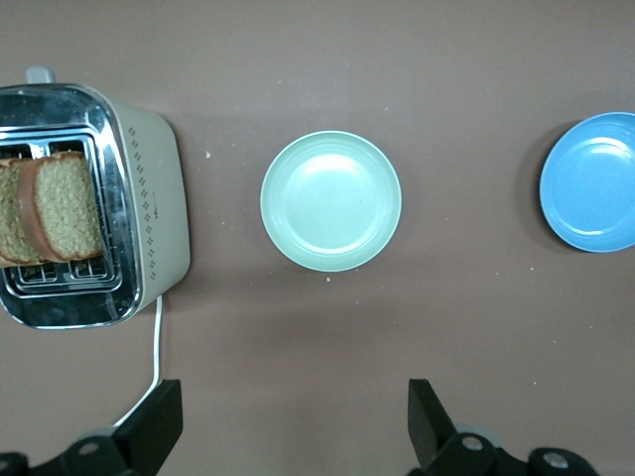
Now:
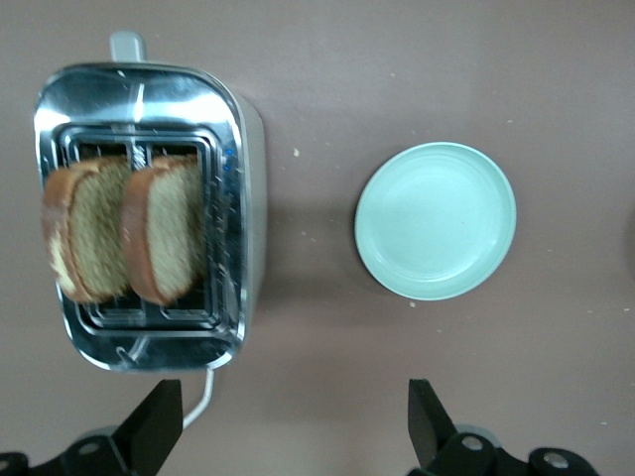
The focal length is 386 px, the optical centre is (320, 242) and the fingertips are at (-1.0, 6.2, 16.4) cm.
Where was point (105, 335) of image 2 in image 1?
[28, 298]
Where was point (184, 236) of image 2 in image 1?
[81, 212]
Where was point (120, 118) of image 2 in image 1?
[23, 125]
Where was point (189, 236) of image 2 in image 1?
[88, 213]
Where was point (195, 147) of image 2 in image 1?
[82, 142]
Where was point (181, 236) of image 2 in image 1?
[78, 211]
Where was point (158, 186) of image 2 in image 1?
[48, 170]
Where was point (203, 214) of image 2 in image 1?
[94, 193]
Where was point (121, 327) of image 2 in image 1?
[40, 292]
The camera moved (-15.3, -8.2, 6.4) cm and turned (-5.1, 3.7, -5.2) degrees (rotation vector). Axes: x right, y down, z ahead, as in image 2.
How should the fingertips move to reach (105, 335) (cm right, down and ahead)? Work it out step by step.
Same point in image 1: (28, 298)
Lens distortion: small
With the camera's turn undone = (28, 298) rotated by (5.1, -3.7, 5.2) degrees = (-14, 236)
Disparity in x = -14 − 105 = -119 px
Pixels from centre = -14 − 320 = -334 px
Depth = (focal length × move right − pixels from centre × move ahead) / disparity = (386 × (-15.3) − (-334) × 6.4) / (-119) = (-5905.8 − (-2137.6)) / (-119) = -3768.2 / (-119) = 31.7 cm
Right of the camera ≈ -17.9 cm
Down from the camera ≈ 7.8 cm
From the fingertips = (right, down, depth) − fingertips = (-17.9, 7.8, 31.7) − (-1.0, 6.2, 16.4) = (-16.9, 1.6, 15.3) cm
Would closing now pinch that exact spot? no
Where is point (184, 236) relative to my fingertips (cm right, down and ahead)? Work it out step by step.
Same point in image 1: (81, 212)
Lens distortion: small
With the camera's turn undone = (81, 212) rotated by (5.1, -3.7, 5.2) degrees = (47, 151)
Disparity in x = 47 − 184 = -137 px
Pixels from centre = 47 − 320 = -273 px
Depth = (focal length × move right − pixels from centre × move ahead) / disparity = (386 × (-15.3) − (-273) × 6.4) / (-137) = (-5905.8 − (-1747.2)) / (-137) = -4158.6 / (-137) = 30.4 cm
Right of the camera = (x − centre x) × depth / focal length = (184 − 320) × 30.4 / 386 = -10.7 cm
Down from the camera = (y − centre y) × depth / focal length = (236 − 242) × 30.4 / 386 = -0.5 cm
From the fingertips = (right, down, depth) − fingertips = (-10.7, -0.5, 30.4) − (-1.0, 6.2, 16.4) = (-9.7, -6.7, 14.0) cm
Would closing now pinch that exact spot? no
